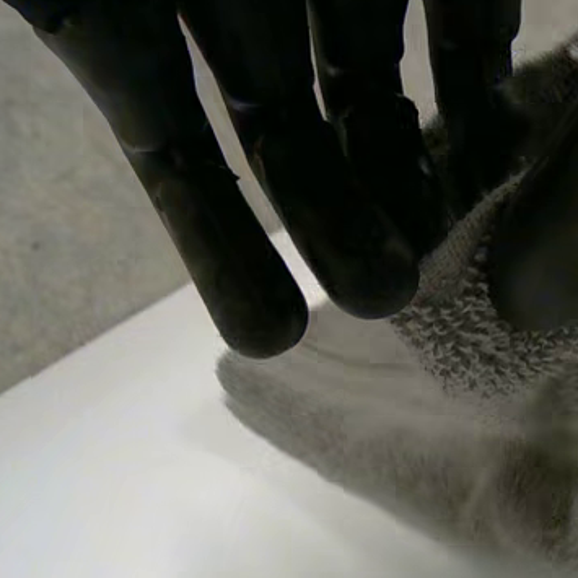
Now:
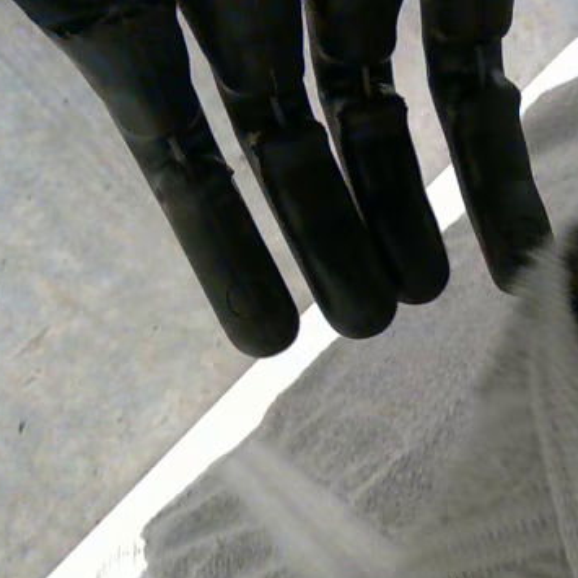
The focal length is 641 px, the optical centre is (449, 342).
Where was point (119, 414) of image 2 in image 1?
[121, 259]
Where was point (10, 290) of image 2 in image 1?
[53, 123]
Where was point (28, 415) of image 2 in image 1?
[43, 238]
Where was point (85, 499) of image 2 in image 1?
[75, 322]
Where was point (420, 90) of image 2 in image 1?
hidden
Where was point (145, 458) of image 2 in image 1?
[134, 302]
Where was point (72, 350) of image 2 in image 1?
[94, 192]
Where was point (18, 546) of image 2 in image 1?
[11, 345]
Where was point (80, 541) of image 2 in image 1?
[63, 356]
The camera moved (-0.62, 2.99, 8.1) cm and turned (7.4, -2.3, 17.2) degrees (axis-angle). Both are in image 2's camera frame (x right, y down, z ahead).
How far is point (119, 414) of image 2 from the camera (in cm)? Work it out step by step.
Match in image 1: (121, 259)
Lens distortion: small
With the camera's turn undone = (121, 259) rotated by (-7.4, 2.3, -17.2) degrees = (155, 437)
Parallax in x = 155 - 119 = 36 px
Pixels from centre = 155 - 449 = -294 px
Depth = (focal length · move right - pixels from centre · move ahead) / parallax = (641 · (-0.62) - (-294) · 8.1) / 36 = (-397.42 - (-2381.4)) / 36 = 1983.98 / 36 = 55.1 cm
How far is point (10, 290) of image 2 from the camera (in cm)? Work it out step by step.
Match in image 1: (53, 123)
Lens distortion: small
With the camera's turn undone = (53, 123) rotated by (-7.4, 2.3, -17.2) degrees = (63, 330)
Parallax in x = 63 - 10 = 53 px
Pixels from centre = 63 - 449 = -386 px
Depth = (focal length · move right - pixels from centre · move ahead) / parallax = (641 · (-0.62) - (-386) · 8.1) / 53 = (-397.42 - (-3126.6)) / 53 = 2729.18 / 53 = 51.5 cm
